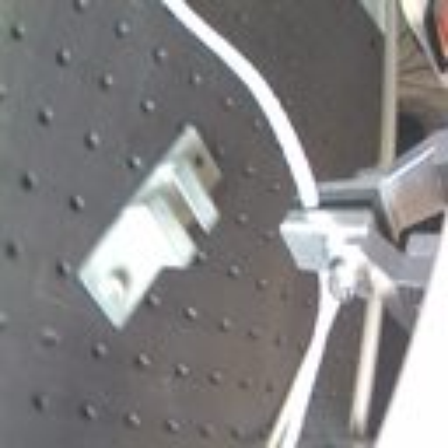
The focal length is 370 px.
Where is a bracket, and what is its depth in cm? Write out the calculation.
Pixel: (155, 225)
Edge pixels: (128, 205), (193, 257)
Apparent size = √((193 - 128)² + (257 - 205)²) = 83 px
Physical size ≈ 3.6 cm
Depth = focal length × physical size / apparent size = 370 × 3.6 / 83 = 16.0 cm
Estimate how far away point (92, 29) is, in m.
0.169
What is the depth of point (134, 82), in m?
0.183
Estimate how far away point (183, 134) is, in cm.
19.8
